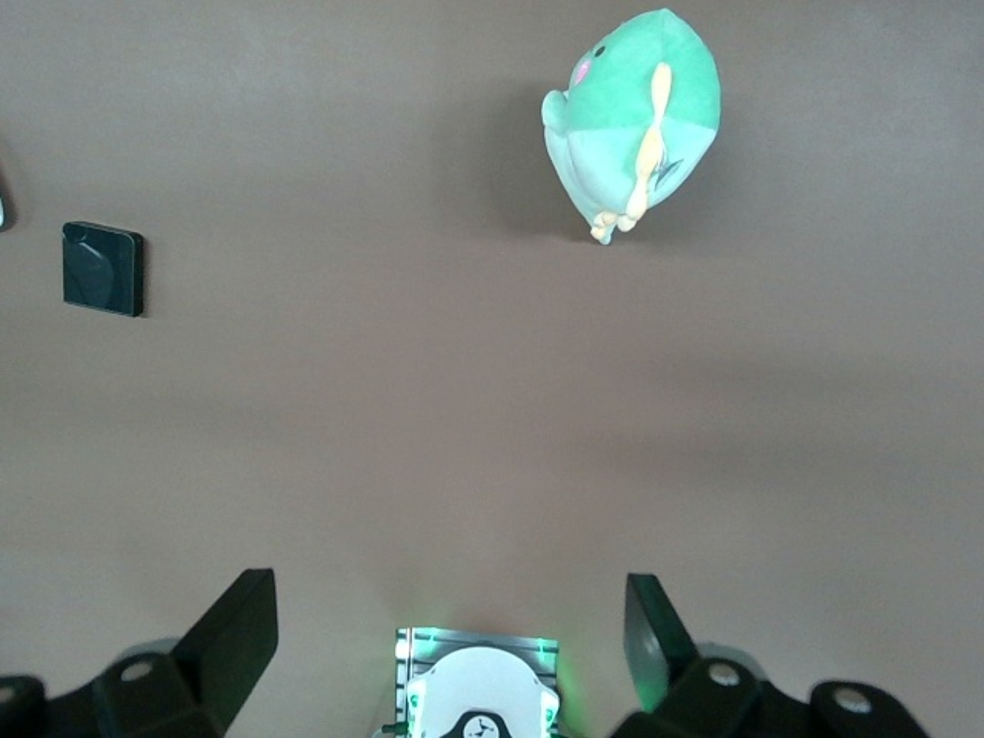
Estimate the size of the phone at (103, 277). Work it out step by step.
True span ≈ 8.3 cm
Endpoints: (103, 226), (103, 309)
Span in the image = 309 − 226 = 83 px
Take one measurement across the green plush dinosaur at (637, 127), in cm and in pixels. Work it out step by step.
True span ≈ 10.7 cm
Endpoints: (578, 62), (685, 179)
Span in the image = √((685 − 578)² + (179 − 62)²) = 159 px
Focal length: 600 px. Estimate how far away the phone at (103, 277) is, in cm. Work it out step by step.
Depth = focal length × true span / span in the image = 600 × 8.3 / 83 = 60.0 cm
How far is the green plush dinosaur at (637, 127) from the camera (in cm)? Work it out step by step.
Depth = focal length × true span / span in the image = 600 × 10.7 / 159 = 40.4 cm
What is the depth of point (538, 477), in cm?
64.8
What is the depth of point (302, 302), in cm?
60.3
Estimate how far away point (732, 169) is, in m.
0.549
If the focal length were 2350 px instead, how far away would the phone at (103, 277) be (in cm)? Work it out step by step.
Depth = focal length × true span / span in the image = 2350 × 8.3 / 83 = 235.0 cm
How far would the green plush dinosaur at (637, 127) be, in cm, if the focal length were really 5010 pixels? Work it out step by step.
Depth = focal length × true span / span in the image = 5010 × 10.7 / 159 = 337.2 cm
